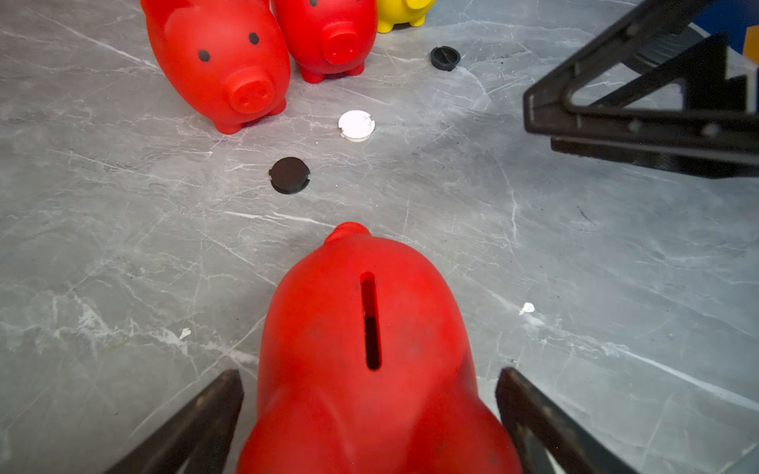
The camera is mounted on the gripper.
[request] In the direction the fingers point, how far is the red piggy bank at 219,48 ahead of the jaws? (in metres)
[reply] about 0.162 metres
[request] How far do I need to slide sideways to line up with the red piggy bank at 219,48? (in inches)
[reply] 4.2 inches left
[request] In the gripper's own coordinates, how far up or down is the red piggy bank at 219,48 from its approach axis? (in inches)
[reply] 4.4 inches up
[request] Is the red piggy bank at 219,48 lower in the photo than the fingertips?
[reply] no
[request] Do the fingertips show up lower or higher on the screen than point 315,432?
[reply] higher
